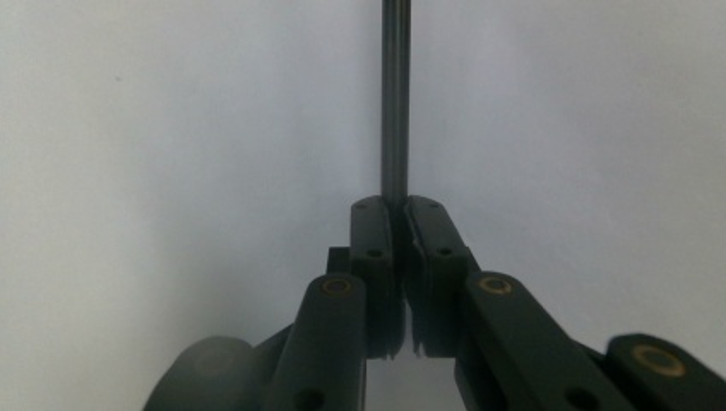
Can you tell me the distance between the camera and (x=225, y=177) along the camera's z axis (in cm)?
12.3

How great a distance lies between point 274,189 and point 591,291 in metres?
0.11

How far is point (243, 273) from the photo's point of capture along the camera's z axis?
122 millimetres

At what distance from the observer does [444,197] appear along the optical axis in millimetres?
119

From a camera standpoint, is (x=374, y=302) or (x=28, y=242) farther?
(x=28, y=242)

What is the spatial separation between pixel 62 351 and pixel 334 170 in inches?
4.39

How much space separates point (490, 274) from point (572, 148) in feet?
0.22

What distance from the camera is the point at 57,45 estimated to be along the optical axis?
12.6 cm

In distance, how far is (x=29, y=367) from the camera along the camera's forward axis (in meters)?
0.13

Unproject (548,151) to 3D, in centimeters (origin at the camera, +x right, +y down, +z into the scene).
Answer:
(5.9, -1.7, 11.7)

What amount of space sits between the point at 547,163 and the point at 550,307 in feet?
0.15

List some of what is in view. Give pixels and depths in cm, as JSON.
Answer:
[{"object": "dark shaft", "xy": [394, 95], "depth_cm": 9.8}]

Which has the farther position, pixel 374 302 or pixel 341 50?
pixel 341 50

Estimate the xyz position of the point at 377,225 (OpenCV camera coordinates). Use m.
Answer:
(0.003, 0.005, 0.086)

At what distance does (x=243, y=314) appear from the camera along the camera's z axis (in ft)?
0.40

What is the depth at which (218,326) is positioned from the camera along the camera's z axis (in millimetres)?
122

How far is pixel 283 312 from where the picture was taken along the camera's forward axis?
121mm

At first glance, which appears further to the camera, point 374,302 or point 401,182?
point 401,182
